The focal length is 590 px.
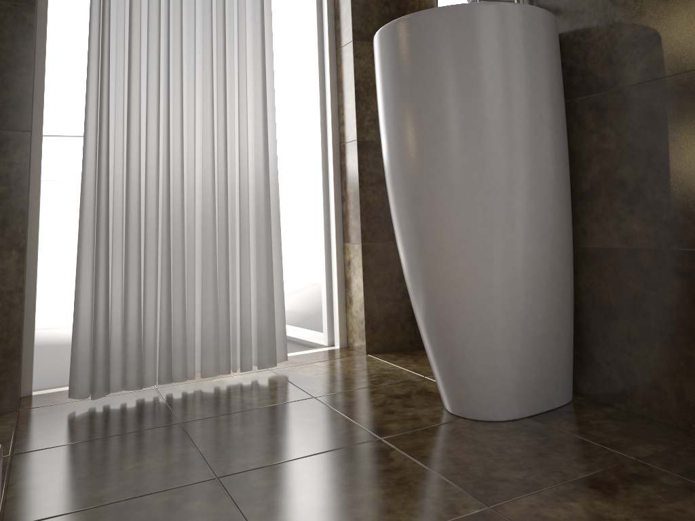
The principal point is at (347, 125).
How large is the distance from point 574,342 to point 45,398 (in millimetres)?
1385

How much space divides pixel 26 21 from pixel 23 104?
0.77 ft

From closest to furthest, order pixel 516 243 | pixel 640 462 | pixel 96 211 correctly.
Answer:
pixel 640 462 → pixel 516 243 → pixel 96 211

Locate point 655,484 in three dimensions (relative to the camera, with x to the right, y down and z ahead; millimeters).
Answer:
(501, 582, 952)

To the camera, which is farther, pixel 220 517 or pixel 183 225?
pixel 183 225

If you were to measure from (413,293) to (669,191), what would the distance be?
590 mm

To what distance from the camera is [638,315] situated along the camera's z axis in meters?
1.27

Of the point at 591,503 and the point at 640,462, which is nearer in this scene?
the point at 591,503

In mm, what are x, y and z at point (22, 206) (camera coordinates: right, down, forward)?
(-861, 214, 1552)

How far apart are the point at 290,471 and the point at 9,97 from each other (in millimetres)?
1190

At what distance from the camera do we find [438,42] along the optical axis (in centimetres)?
129

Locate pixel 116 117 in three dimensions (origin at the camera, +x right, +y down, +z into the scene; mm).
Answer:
(-652, -22, 1654)

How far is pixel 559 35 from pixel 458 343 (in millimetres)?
798

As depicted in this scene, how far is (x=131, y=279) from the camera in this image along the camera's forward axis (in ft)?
5.19

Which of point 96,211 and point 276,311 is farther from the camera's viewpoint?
point 276,311

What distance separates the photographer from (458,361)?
127 cm

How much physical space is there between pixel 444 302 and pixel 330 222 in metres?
0.93

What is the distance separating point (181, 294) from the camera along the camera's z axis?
5.39ft

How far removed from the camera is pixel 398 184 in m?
1.36

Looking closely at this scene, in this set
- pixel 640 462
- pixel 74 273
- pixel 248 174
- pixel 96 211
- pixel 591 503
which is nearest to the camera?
pixel 591 503

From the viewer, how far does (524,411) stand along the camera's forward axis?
1.27m

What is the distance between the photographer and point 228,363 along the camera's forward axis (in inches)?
65.8

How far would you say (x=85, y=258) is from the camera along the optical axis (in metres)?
1.54
